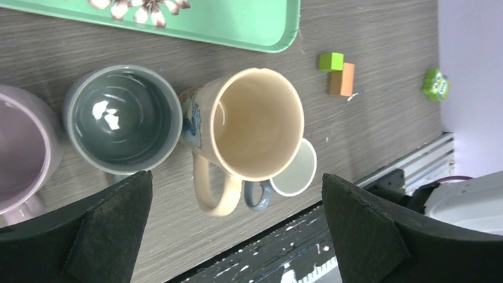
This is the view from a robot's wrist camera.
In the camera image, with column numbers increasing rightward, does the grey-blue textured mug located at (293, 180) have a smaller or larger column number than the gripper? Larger.
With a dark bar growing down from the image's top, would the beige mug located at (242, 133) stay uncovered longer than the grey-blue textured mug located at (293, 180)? No.
